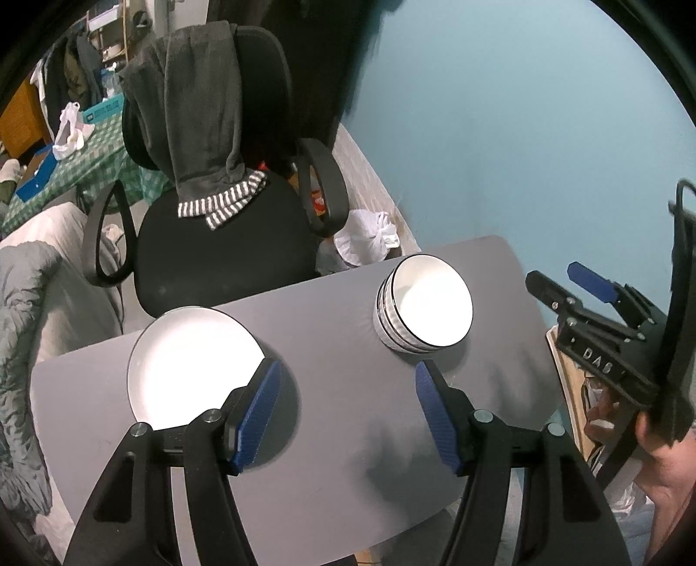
Prompt: Judging from the image, how far is the nested bowls at <424, 305> from point <507, 315>? Tell me briefly.
Response: 18.8 centimetres or so.

Prompt: camera to the nested bowls at <424, 305> longer than camera to the grey desk at <339, 414>? Reply YES or NO.
Response: YES

Prompt: Judge whether point <404, 112> lies more than 30 centimetres away from the camera. Reply YES or NO.
Response: YES

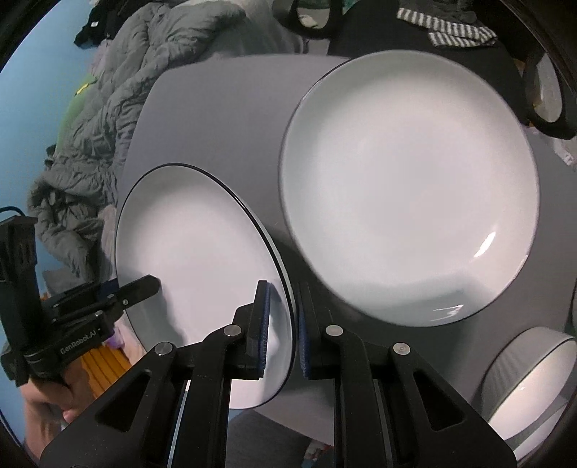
Prompt: Judging from the image, how far is point <393, 110> from point <379, 323>? Tell me briefly.
Response: 15.2 centimetres or so.

Prompt: camera to point <205, 226> longer than camera to point <168, 281>? Reply YES or NO.
Response: NO

Prompt: Judge whether point <268, 283> lies more than 20 centimetres away from the camera. Reply YES or NO.
Response: NO

